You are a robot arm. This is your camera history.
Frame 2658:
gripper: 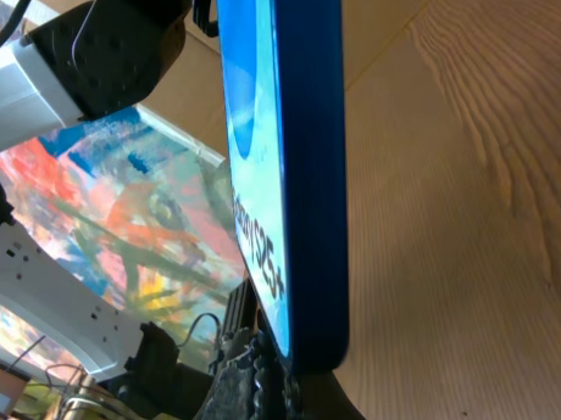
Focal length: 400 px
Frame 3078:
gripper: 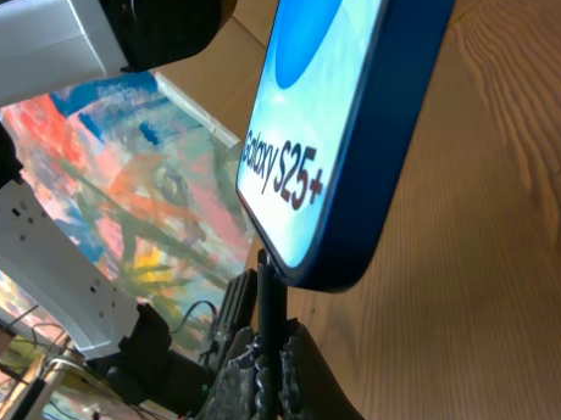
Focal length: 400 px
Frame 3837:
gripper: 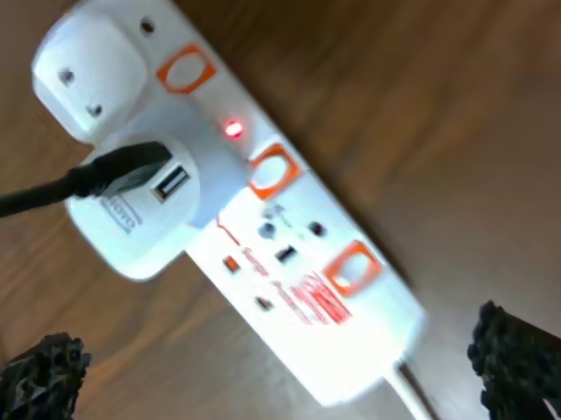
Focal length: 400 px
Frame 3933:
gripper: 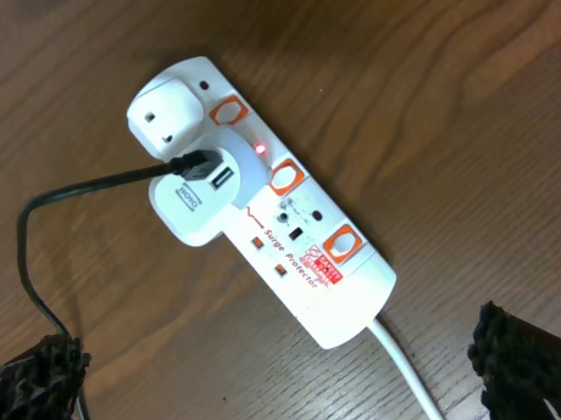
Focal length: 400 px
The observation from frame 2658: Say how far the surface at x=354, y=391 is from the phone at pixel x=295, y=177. around 36.1 cm
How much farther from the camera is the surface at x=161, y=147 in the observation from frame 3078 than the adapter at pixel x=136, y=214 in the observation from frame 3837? 85.5 cm
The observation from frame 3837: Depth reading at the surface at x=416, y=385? around 20.7 cm
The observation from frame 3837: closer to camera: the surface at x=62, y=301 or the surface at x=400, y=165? the surface at x=400, y=165
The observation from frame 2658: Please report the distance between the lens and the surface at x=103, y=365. around 41.8 cm
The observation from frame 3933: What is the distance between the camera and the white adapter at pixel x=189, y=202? around 22.1 cm
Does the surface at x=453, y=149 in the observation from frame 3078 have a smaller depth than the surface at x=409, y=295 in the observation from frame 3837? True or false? false
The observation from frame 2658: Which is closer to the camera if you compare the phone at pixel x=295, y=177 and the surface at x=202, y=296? the phone at pixel x=295, y=177
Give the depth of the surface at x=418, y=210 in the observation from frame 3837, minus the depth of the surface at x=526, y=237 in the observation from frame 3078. -13.1 cm
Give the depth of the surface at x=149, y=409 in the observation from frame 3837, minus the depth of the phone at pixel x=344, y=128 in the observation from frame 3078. 18.4 cm
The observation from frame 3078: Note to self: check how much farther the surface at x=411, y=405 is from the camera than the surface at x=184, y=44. around 9.2 cm
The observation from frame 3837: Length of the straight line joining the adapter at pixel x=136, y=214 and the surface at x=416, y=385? around 16.5 cm
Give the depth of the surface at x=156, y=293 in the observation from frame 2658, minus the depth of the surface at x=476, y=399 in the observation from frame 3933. 124.8 cm
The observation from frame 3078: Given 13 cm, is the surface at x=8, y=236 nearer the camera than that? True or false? false
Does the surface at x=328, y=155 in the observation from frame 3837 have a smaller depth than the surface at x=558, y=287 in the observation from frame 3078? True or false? true
